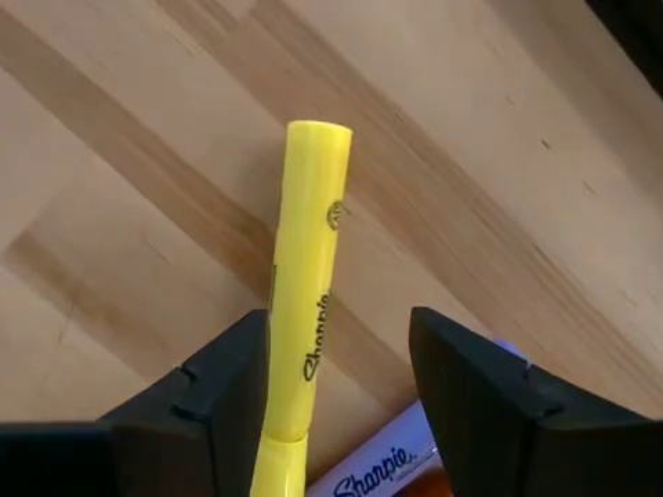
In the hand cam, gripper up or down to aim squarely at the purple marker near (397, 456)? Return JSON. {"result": "down"}
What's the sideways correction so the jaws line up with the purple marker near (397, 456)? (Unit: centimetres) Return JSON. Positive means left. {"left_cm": -1.9}
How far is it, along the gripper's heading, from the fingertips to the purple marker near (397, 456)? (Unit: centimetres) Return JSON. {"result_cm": 1.1}
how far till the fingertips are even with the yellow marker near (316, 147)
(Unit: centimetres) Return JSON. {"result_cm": 2.2}
